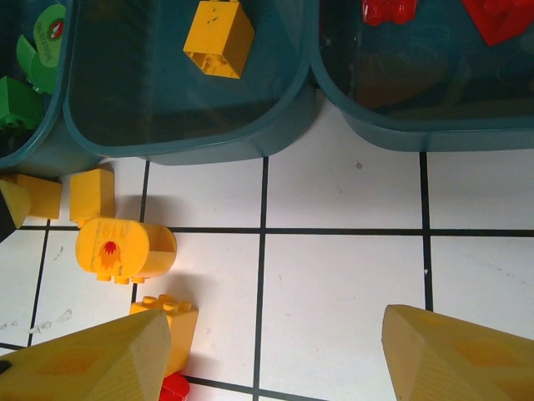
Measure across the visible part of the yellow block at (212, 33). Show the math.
Actual size ~ 4.3 cm
Edges: (191, 27), (250, 46)
Apparent size = sqrt((250 - 191)**2 + (46 - 27)**2) = 62 px
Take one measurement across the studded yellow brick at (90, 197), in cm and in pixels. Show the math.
Actual size ~ 3.5 cm
Edges: (70, 197), (114, 197)
Apparent size = 114 - 70 = 44 px
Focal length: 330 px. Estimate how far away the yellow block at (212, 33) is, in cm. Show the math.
Depth = focal length * actual size / apparent size = 330 * 4.3 / 62 = 22.9 cm
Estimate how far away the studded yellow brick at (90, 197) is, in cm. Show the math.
Depth = focal length * actual size / apparent size = 330 * 3.5 / 44 = 26.2 cm
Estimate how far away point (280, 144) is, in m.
0.20
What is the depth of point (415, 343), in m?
0.07
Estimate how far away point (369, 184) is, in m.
0.20
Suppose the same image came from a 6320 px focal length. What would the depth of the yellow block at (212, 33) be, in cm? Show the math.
Depth = focal length * actual size / apparent size = 6320 * 4.3 / 62 = 438.3 cm
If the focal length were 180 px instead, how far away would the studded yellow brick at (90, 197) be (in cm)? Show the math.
Depth = focal length * actual size / apparent size = 180 * 3.5 / 44 = 14.3 cm
